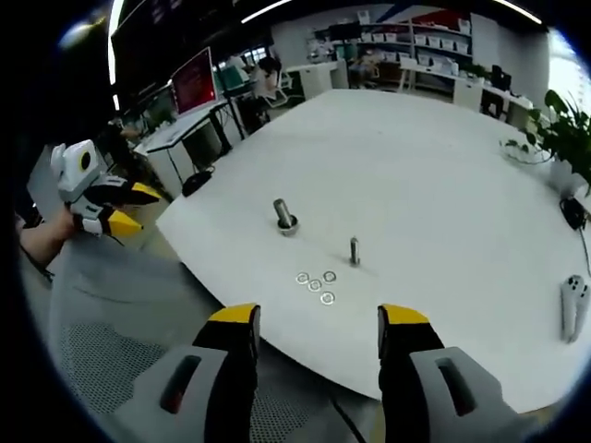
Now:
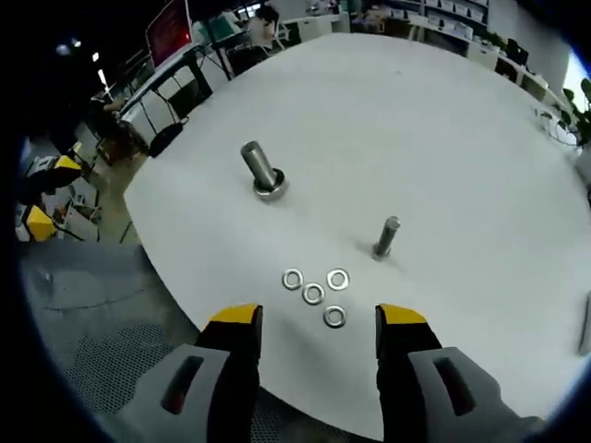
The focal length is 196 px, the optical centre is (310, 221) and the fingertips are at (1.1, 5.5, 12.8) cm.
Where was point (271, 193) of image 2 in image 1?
[289, 230]
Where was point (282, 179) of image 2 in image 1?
[295, 222]
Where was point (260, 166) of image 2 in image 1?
[284, 214]
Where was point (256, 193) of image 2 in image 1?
[278, 229]
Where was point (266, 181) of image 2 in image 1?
[287, 222]
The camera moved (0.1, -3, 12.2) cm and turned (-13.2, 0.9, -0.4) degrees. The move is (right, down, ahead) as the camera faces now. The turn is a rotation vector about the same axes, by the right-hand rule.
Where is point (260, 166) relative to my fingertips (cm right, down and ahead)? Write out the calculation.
Match in image 1: (284, 214)
Lens distortion: too large to triangulate
Depth ≈ 17.2 cm
Right of the camera ≈ -4.6 cm
Down from the camera ≈ -5.1 cm
From the fingertips = (right, down, depth) − fingertips = (-4.6, -5.1, 17.2) − (1.1, 5.5, 12.8) = (-5.7, -10.6, 4.4) cm
Is that point where the fingertips would close? no
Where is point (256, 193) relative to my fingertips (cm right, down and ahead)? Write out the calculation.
Match in image 1: (278, 229)
Lens distortion: too large to triangulate
Depth ≈ 19.9 cm
Right of the camera ≈ -5.7 cm
Down from the camera ≈ -2.9 cm
From the fingertips = (right, down, depth) − fingertips = (-5.7, -2.9, 19.9) − (1.1, 5.5, 12.8) = (-6.8, -8.4, 7.1) cm
Is that point where the fingertips would close? no
